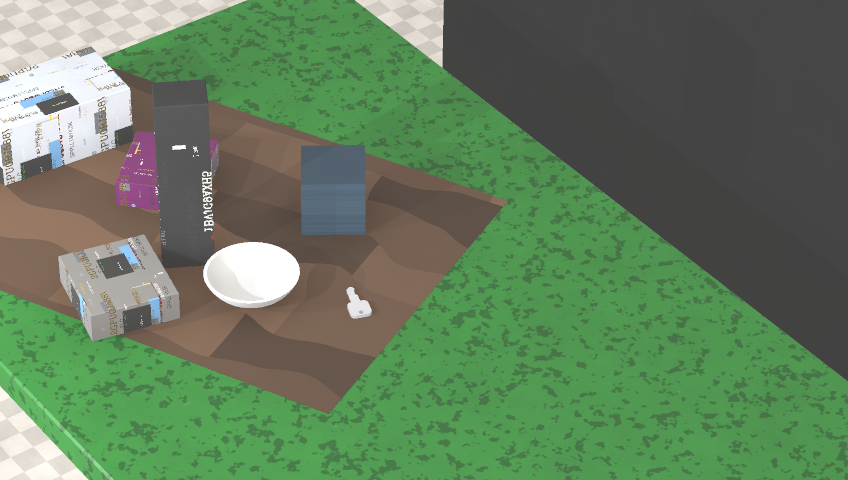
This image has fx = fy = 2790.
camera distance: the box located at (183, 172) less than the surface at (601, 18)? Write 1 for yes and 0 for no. 1
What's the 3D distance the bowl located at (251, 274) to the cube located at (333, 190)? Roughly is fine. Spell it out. Ten centimetres.
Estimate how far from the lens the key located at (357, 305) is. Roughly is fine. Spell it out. Two hundred thirty-four centimetres.
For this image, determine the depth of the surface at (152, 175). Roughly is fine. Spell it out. Two hundred forty-three centimetres.
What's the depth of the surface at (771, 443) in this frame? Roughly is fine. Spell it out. Two hundred twenty-two centimetres.
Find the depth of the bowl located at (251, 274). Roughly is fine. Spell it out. Two hundred thirty-six centimetres.
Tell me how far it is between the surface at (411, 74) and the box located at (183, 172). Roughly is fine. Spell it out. Thirty-six centimetres.
